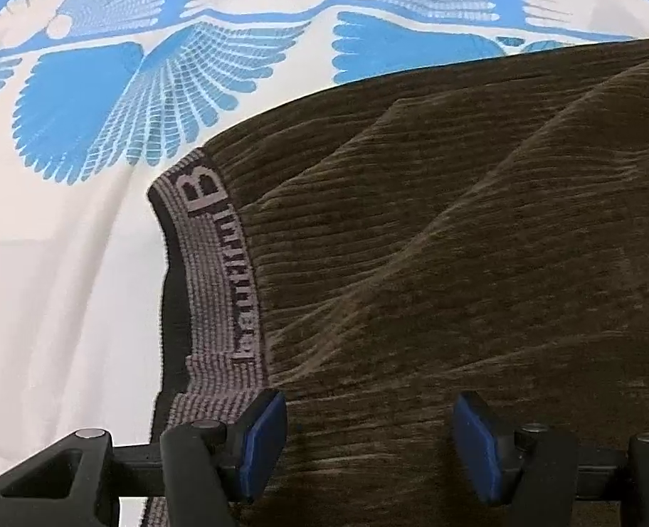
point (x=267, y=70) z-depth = 36.3 cm
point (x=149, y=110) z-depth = 35.9 cm
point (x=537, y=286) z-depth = 24.0 cm
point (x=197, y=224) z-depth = 27.8 cm
